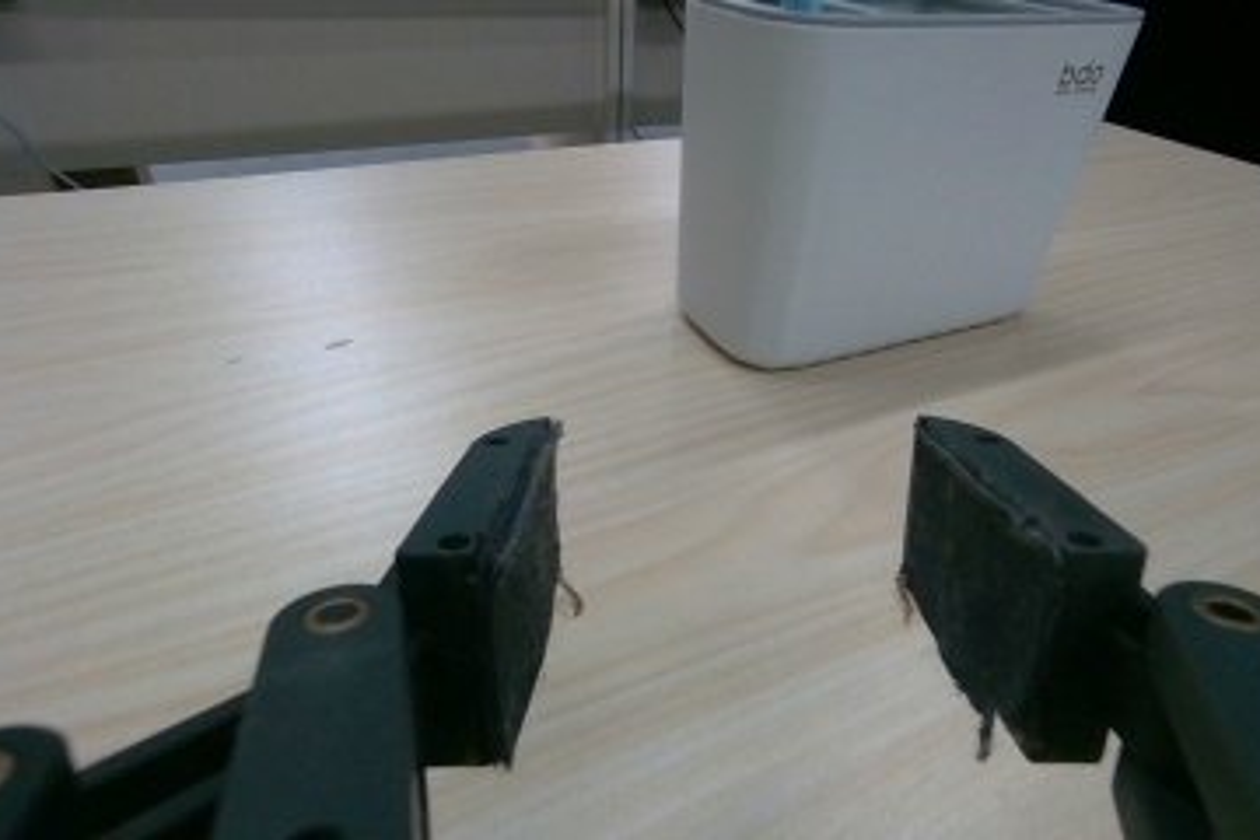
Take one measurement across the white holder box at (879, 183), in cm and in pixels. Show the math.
True size ~ 14.2 cm
Edges: (684, 183), (1076, 183)
Size in the image = 1076 - 684 = 392 px
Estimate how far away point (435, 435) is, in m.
0.222
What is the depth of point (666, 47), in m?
1.576
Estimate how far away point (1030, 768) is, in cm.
14.7
